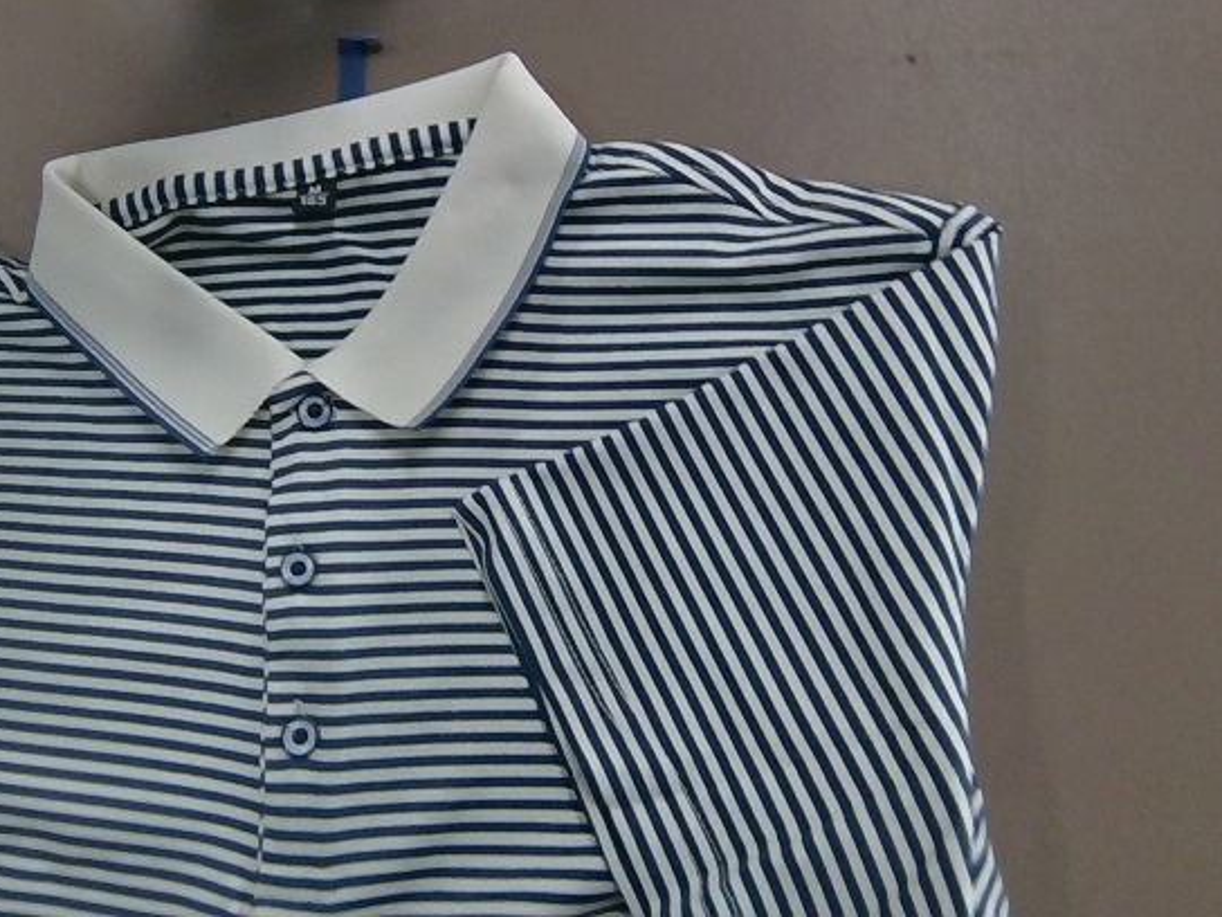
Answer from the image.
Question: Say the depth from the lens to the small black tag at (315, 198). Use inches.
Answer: About 13 inches

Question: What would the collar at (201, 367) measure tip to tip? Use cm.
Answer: About 17 centimetres

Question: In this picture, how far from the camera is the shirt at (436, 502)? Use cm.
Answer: About 32 centimetres

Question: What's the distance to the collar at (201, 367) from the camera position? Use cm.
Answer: About 34 centimetres

